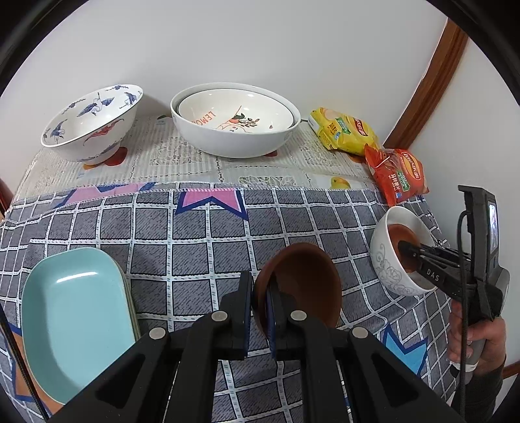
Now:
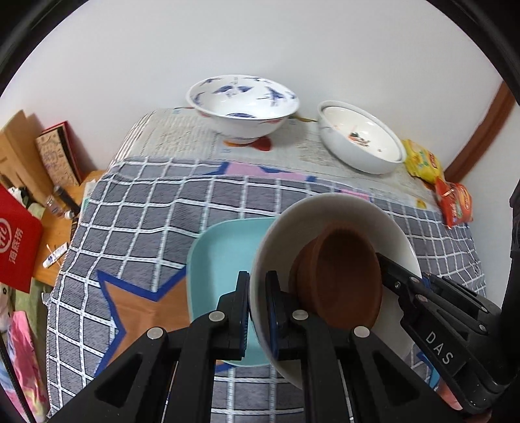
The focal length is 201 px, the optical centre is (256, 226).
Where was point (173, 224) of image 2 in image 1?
[25, 265]
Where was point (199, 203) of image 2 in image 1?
[41, 241]
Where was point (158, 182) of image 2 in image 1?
[27, 223]
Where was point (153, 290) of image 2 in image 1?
[18, 326]
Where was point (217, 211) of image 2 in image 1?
[52, 246]
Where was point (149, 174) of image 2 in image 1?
[25, 216]
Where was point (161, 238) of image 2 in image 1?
[19, 279]
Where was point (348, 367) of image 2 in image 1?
on the gripper
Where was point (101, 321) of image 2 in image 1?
out of view
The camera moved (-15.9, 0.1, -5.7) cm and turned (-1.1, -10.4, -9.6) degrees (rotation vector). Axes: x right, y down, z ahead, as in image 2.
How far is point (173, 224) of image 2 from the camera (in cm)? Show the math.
Match in image 1: (25, 265)
Lens distortion: too large to triangulate
Estimated depth ≈ 20.9 cm
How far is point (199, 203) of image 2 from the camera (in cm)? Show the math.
Match in image 1: (41, 241)
Lens distortion: too large to triangulate
Estimated depth ≈ 23.0 cm
